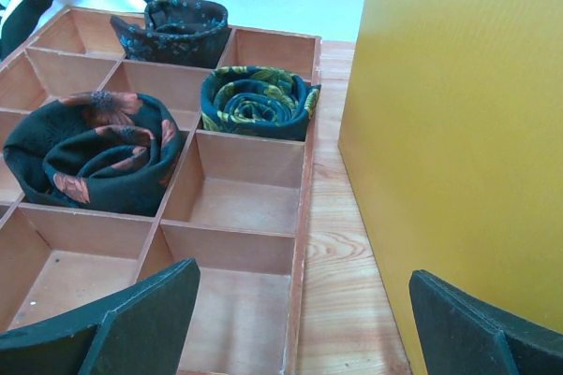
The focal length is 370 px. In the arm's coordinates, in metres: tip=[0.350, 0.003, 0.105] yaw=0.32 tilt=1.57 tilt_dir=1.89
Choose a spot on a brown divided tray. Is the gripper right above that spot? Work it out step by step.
Brown divided tray: at (231, 214)
Where the gripper would land: (298, 321)
Offset right in the picture ≈ -0.052 m
Offset up in the picture ≈ 0.105 m
Picture right, in the arm's axes = (cos(yaw), sin(yaw)) = (cos(0.32), sin(0.32)) = (0.949, 0.315)
Picture up, in the arm's axes = (-sin(yaw), cos(yaw)) = (-0.315, 0.949)
Move = offset right × picture right + offset up × picture up = -0.052 × (0.949, 0.315) + 0.105 × (-0.315, 0.949) = (-0.082, 0.083) m
Target = tip + move = (0.350, 0.003) + (-0.082, 0.083) = (0.268, 0.086) m
Distance to move = √((-0.082)² + 0.083²) = 0.117 m
Lined up (within 0.02 m)? 0.117 ≥ 0.02, so no
